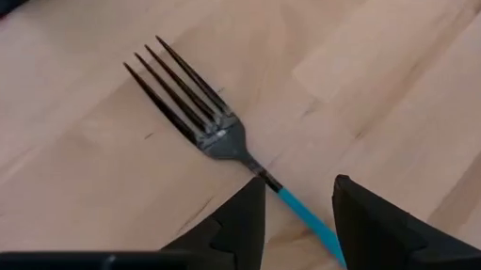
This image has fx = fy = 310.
[INFO] jaw tips to the blue handle forward along the approach axis (inches): 0.3
[INFO] fingertip distance (the fork) (inches): 1.7
[INFO] the blue handle L-R distance from jaws (inches): right: 0.5
[INFO] Fingers up or down in cam image for the blue handle: down
